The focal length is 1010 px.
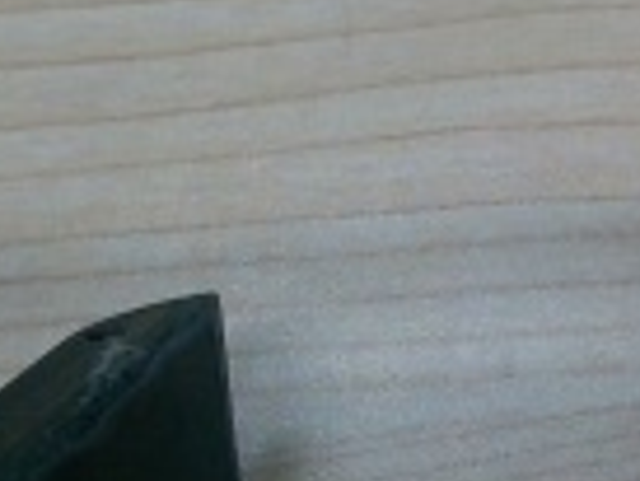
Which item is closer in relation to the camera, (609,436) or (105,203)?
(609,436)

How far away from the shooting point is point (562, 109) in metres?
0.116

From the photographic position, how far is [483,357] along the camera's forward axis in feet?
0.336

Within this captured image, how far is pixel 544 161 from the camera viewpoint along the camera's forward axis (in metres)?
0.113

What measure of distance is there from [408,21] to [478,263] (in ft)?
0.115

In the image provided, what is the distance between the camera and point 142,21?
0.135 meters

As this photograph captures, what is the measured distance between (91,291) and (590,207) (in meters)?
0.054

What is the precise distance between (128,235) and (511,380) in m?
0.045

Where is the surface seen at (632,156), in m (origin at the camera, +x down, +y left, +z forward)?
(-0.010, -0.035, 0.111)

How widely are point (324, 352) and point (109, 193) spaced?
32mm

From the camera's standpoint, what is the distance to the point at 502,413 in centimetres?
9.9

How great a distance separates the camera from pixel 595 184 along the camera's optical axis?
110 mm

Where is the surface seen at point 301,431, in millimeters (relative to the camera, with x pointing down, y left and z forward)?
(19, 1, 103)

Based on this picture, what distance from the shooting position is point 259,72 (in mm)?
127

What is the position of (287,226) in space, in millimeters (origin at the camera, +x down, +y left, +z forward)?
(-1, 3, 115)

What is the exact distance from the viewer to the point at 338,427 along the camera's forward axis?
10.2 centimetres

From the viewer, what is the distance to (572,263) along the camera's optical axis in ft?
0.346

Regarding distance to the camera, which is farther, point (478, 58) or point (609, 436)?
point (478, 58)
